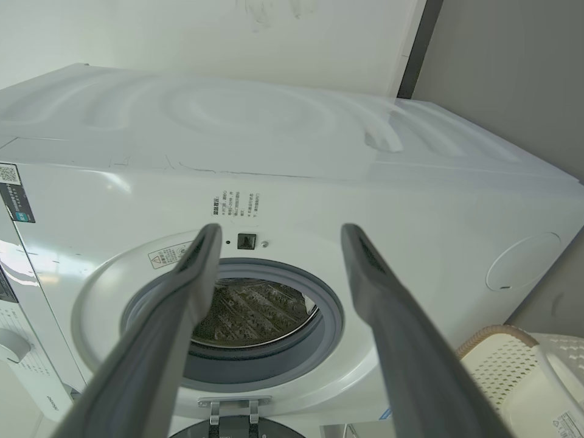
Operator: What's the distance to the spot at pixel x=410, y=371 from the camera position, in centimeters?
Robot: 6.4cm
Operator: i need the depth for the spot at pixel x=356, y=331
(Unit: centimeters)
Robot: 50.9cm
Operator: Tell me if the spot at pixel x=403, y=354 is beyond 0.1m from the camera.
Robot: no
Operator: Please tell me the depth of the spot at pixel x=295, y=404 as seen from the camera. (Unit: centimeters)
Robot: 61.4cm
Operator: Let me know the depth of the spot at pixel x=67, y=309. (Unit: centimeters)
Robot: 36.7cm
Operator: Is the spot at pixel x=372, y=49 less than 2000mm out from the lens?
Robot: yes
